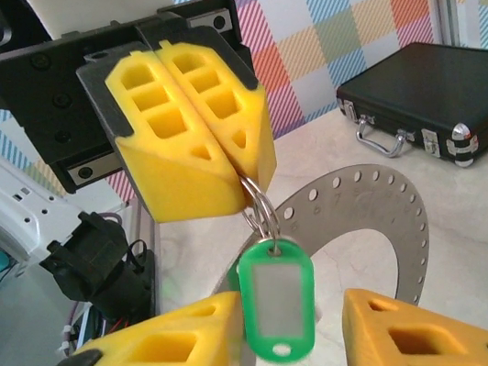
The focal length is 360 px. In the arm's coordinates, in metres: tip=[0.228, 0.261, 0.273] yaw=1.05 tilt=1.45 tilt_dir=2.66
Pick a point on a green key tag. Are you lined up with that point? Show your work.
Green key tag: pixel (273, 297)
Where the gripper would land, going straight down: (299, 324)
Gap right in the image ≈ -0.005 m
Gap up in the image ≈ 0.005 m
Image right, in the arm's axes = (cos(yaw), sin(yaw)) = (cos(1.05), sin(1.05)) = (0.498, 0.867)
Image up, in the arm's axes = (-sin(yaw), cos(yaw)) = (-0.867, 0.498)
Move = gap right * image right + gap up * image up = -0.005 * (0.498, 0.867) + 0.005 * (-0.867, 0.498) = (-0.007, -0.002) m
New position = tip + move = (0.228, 0.261) + (-0.007, -0.002) = (0.221, 0.259) m
Length of the move = sqrt((-0.007)^2 + (-0.002)^2) = 0.007 m
Lined up (within 0.02 m)? 0.007 < 0.02, so yes
